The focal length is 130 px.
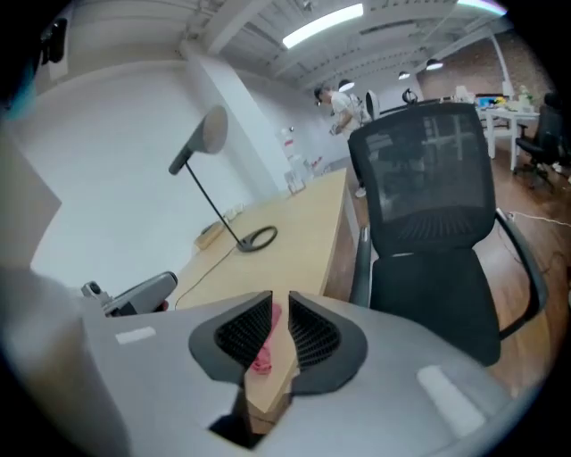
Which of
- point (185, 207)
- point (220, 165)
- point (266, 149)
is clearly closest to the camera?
point (185, 207)

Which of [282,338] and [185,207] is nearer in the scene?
[282,338]

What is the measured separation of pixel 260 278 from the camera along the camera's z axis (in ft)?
1.21

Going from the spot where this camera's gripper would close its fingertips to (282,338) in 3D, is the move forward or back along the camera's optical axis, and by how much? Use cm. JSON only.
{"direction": "forward", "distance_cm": 9.7}

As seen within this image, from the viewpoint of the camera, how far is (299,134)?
2698 mm

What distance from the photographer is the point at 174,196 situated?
0.85 metres

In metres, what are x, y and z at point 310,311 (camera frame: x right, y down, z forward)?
(0.017, 0.057, 0.078)

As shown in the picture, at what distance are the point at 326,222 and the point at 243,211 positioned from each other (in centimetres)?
90.2

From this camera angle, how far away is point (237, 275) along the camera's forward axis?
434 millimetres

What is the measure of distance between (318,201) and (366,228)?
22.6 centimetres

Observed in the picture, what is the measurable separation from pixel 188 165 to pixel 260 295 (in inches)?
21.53

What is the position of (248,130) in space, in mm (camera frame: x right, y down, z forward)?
(-357, -966, 1192)

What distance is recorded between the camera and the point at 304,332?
8.2cm

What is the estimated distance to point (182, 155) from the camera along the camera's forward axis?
1.265ft

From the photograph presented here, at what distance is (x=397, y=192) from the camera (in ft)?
1.18

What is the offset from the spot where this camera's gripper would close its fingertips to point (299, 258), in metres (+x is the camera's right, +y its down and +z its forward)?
(0.050, 0.037, 0.251)

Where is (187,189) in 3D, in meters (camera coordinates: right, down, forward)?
(-0.771, -0.287, 0.937)

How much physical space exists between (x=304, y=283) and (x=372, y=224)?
326mm

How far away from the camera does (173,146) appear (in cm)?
83.6

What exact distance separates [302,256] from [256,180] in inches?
51.17

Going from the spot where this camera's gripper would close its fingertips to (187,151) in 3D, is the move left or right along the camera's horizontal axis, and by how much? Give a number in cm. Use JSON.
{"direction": "left", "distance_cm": 32.5}

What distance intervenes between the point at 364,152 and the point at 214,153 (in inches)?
19.56

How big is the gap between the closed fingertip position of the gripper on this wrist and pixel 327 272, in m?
0.22

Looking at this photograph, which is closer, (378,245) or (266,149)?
(378,245)

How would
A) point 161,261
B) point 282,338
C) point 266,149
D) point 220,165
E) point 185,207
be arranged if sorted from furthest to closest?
1. point 266,149
2. point 220,165
3. point 185,207
4. point 161,261
5. point 282,338

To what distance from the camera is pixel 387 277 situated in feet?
1.46
